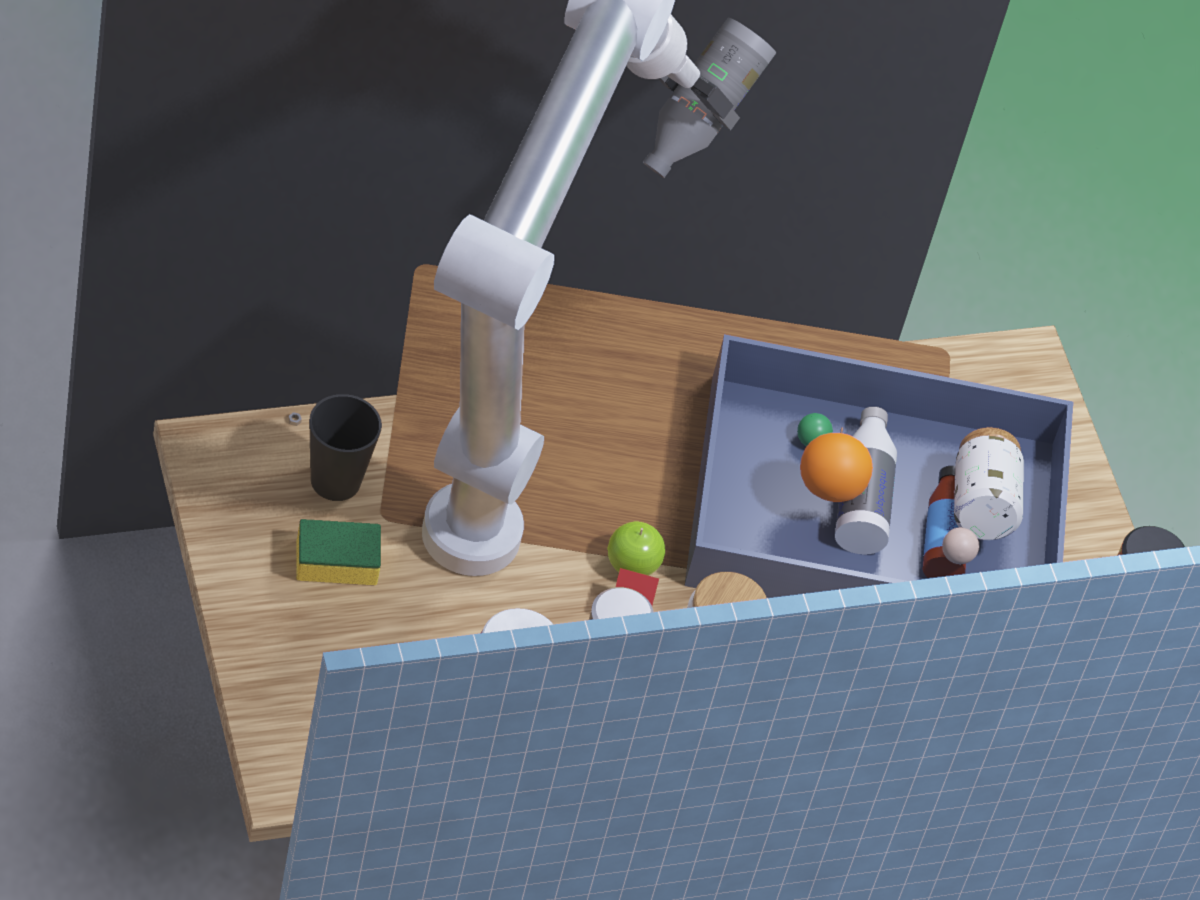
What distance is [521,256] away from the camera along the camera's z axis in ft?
13.484

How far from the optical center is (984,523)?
4661 mm

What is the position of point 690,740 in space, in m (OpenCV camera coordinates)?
(0.088, 0.281, 4.133)

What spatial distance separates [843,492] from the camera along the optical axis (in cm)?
464.7

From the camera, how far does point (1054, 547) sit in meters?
4.692

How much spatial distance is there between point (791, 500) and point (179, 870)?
3.064 feet

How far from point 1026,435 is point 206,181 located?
98.3cm

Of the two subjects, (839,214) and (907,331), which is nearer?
(839,214)

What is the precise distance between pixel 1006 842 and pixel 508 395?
0.705 m

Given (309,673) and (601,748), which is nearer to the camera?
(601,748)

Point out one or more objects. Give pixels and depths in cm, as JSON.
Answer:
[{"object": "ball", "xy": [960, 545], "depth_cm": 463.5}]

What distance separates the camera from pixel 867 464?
4.651 metres

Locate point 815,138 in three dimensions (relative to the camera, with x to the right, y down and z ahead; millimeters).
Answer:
(259, -374, 5135)

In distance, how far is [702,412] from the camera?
15.759 ft

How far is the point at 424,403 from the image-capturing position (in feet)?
15.587

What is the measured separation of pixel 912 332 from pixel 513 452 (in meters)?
1.454

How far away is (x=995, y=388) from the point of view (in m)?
4.791

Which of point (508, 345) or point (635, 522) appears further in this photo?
point (635, 522)
